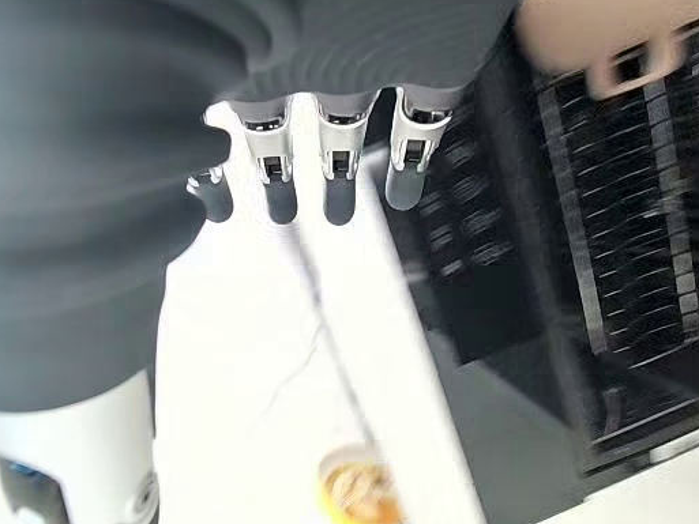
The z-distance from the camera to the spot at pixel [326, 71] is eight centimetres.
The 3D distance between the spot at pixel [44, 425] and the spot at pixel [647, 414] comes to forty-six centimetres.
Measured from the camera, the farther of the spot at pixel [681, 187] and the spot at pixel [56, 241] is the spot at pixel [681, 187].
